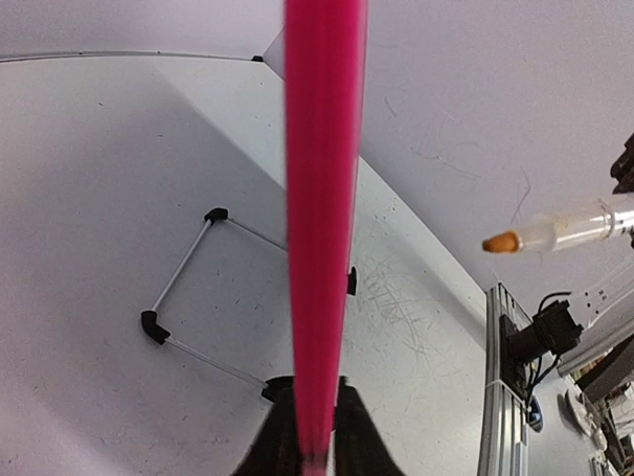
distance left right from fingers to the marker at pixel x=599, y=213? About 6.1 centimeters to the right.
